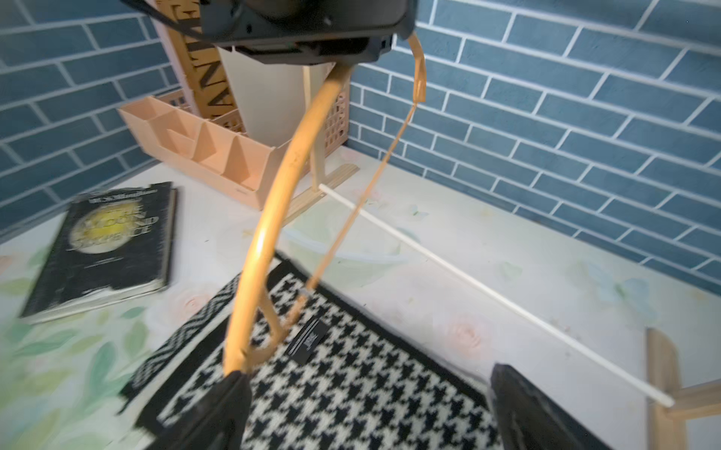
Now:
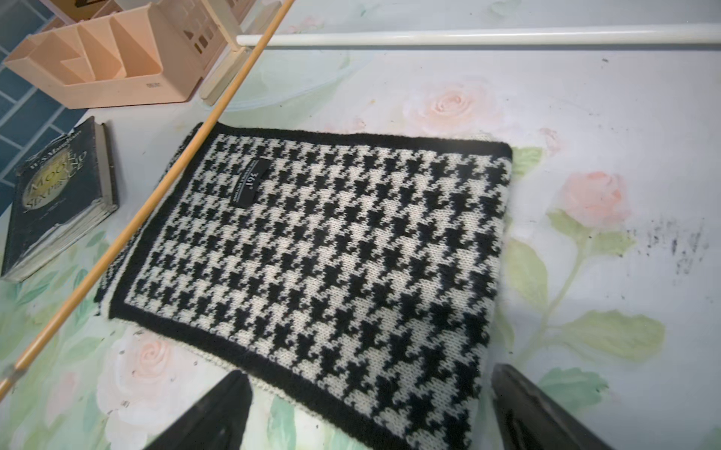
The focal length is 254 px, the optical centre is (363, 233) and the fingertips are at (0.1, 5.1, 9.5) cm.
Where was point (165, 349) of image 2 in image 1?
out of view
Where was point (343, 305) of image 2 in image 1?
out of view
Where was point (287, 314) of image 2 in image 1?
out of view
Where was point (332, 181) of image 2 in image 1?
[374, 375]
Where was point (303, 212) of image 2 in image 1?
[346, 395]
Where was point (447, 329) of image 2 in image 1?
out of view
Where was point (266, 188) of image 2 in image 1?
[319, 352]
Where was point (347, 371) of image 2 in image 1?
out of view
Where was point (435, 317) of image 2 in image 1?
out of view
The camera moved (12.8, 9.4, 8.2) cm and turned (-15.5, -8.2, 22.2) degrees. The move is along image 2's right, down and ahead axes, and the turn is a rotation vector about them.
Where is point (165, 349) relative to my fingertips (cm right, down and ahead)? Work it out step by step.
Match in image 1: out of view, so can't triangulate
Estimated depth ≈ 23.5 cm
Right of the camera ≈ -18.5 cm
Down from the camera ≈ 10.0 cm
From the fingertips = (right, down, depth) − fingertips = (-18.5, 10.0, 23.5) − (0.1, 5.1, 9.5) = (-18.6, 4.9, 14.0) cm
Is that point where the fingertips would close? no
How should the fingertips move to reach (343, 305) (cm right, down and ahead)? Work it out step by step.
Match in image 1: out of view, so can't triangulate
Estimated depth ≈ 19.0 cm
Right of the camera ≈ -1.6 cm
Down from the camera ≈ 5.0 cm
From the fingertips = (right, down, depth) − fingertips = (-1.6, 5.0, 19.0) − (0.1, 5.1, 9.5) = (-1.7, -0.1, 9.5) cm
Is that point where the fingertips would close? no
